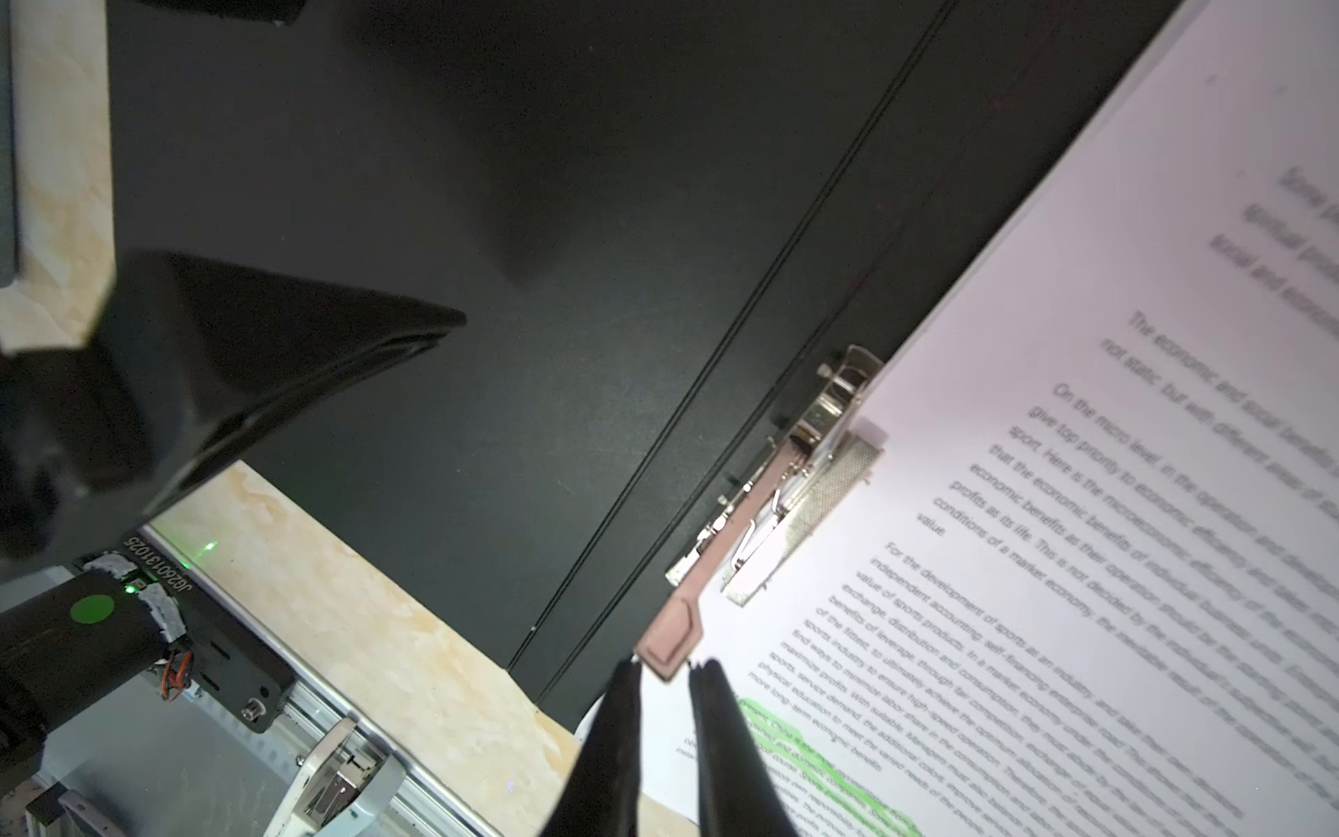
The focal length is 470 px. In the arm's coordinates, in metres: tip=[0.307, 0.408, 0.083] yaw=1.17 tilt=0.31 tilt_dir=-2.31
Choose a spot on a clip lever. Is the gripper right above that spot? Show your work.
Clip lever: pixel (670, 637)
Where the gripper would land: (666, 667)
Error right in the image ≈ 0.000 m
Error up in the image ≈ 0.005 m
Image right, in the arm's axes = (cos(yaw), sin(yaw)) = (cos(1.17), sin(1.17)) = (0.390, 0.921)
Image up, in the arm's axes = (-sin(yaw), cos(yaw)) = (-0.921, 0.390)
Move = error right · image right + error up · image up = 0.000 · (0.390, 0.921) + 0.005 · (-0.921, 0.390) = (-0.005, 0.002) m
Target = tip + move = (0.307, 0.408) + (-0.005, 0.002) = (0.302, 0.410) m
Length of the move = √((-0.005)² + 0.002²) = 0.005 m
Lined up (within 0.02 m)? 0.005 < 0.02, so yes
